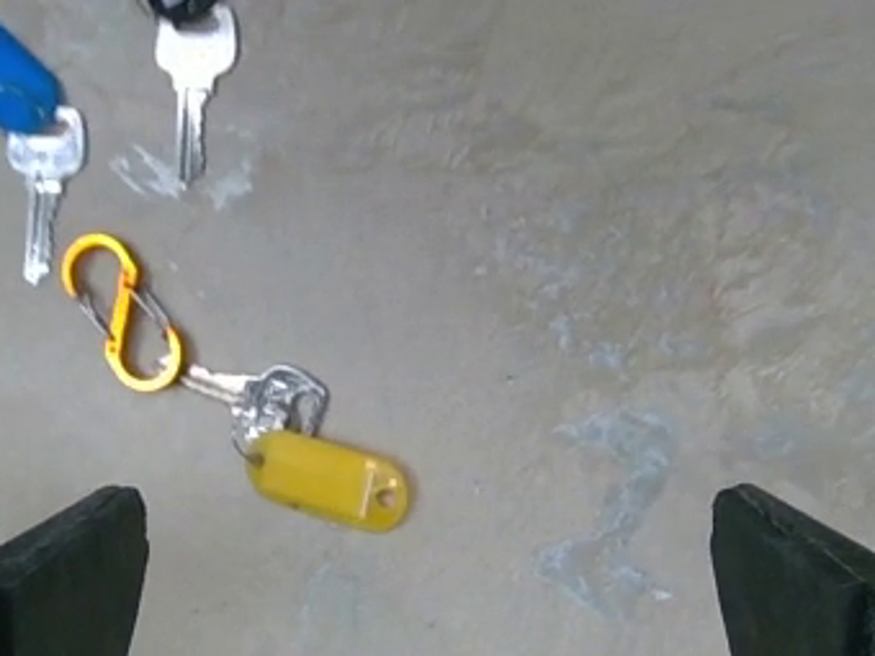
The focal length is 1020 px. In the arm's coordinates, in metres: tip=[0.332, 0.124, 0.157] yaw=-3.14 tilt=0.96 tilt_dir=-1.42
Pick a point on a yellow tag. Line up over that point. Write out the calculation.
Yellow tag: at (351, 487)
Spot straight below the gripper: (533, 480)
Offset right in the picture ≈ -0.051 m
Offset up in the picture ≈ -0.002 m
Picture right, in the arm's axes = (cos(yaw), sin(yaw)) = (cos(-3.14), sin(-3.14)) = (-1.000, -0.002)
Picture up, in the arm's axes = (-sin(yaw), cos(yaw)) = (0.002, -1.000)
Move = offset right · picture right + offset up · picture up = -0.051 · (-1.000, -0.002) + (-0.002) · (0.002, -1.000) = (0.051, 0.002) m
New position = tip + move = (0.332, 0.124) + (0.051, 0.002) = (0.383, 0.126) m
Length of the move = √(0.051² + 0.002²) = 0.051 m
Lined up already (within 0.02 m)? 0.051 ≥ 0.02, so no
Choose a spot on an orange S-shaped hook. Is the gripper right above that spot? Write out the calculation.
Orange S-shaped hook: at (135, 294)
Spot straight below the gripper: (533, 480)
Offset right in the picture ≈ -0.116 m
Offset up in the picture ≈ 0.054 m
Picture right, in the arm's axes = (cos(yaw), sin(yaw)) = (cos(-3.14), sin(-3.14)) = (-1.000, -0.002)
Picture up, in the arm's axes = (-sin(yaw), cos(yaw)) = (0.002, -1.000)
Move = offset right · picture right + offset up · picture up = -0.116 · (-1.000, -0.002) + 0.054 · (0.002, -1.000) = (0.116, -0.054) m
New position = tip + move = (0.332, 0.124) + (0.116, -0.054) = (0.448, 0.070) m
Length of the move = √(0.116² + (-0.054)²) = 0.128 m
Lined up (within 0.02 m)? 0.128 ≥ 0.02, so no
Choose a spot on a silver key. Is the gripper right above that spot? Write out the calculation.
Silver key: at (196, 52)
Spot straight below the gripper: (533, 480)
Offset right in the picture ≈ -0.097 m
Offset up in the picture ≈ 0.125 m
Picture right, in the arm's axes = (cos(yaw), sin(yaw)) = (cos(-3.14), sin(-3.14)) = (-1.000, -0.002)
Picture up, in the arm's axes = (-sin(yaw), cos(yaw)) = (0.002, -1.000)
Move = offset right · picture right + offset up · picture up = -0.097 · (-1.000, -0.002) + 0.125 · (0.002, -1.000) = (0.097, -0.125) m
New position = tip + move = (0.332, 0.124) + (0.097, -0.125) = (0.429, -0.001) m
Length of the move = √(0.097² + (-0.125)²) = 0.158 m
Lined up (within 0.02 m)? 0.158 ≥ 0.02, so no
